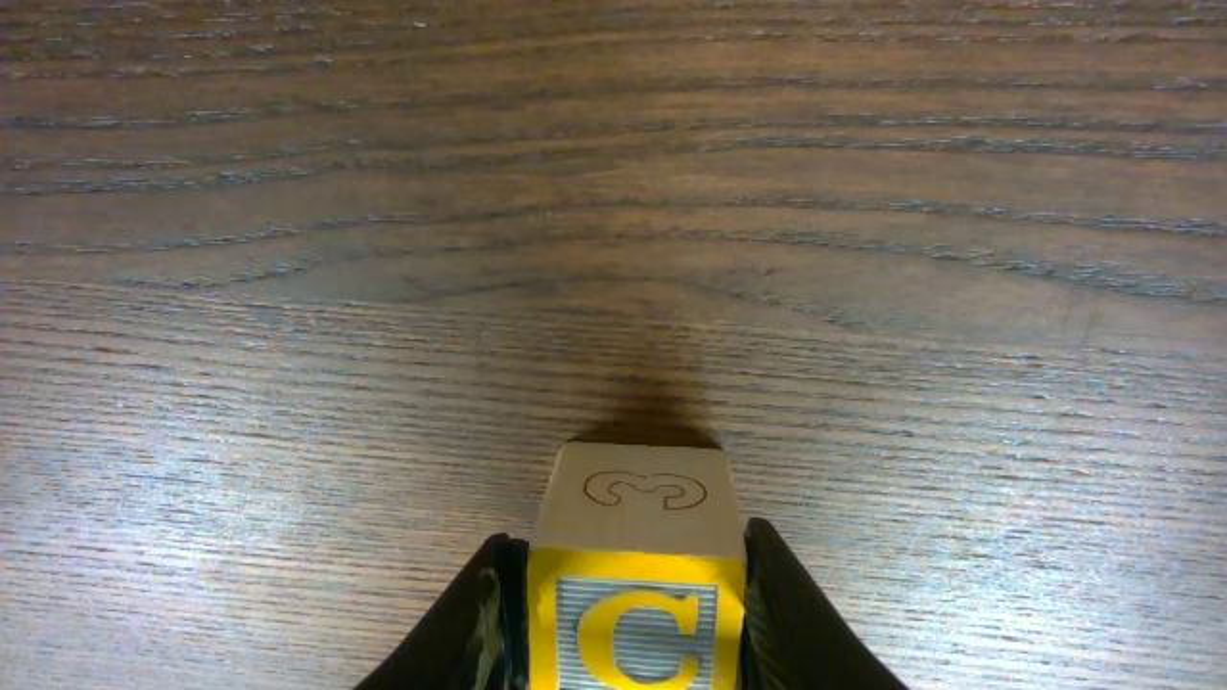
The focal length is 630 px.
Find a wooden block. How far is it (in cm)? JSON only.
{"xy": [637, 558], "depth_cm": 8.1}
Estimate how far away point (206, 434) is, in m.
0.12
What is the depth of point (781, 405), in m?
0.11
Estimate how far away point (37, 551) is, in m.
0.13
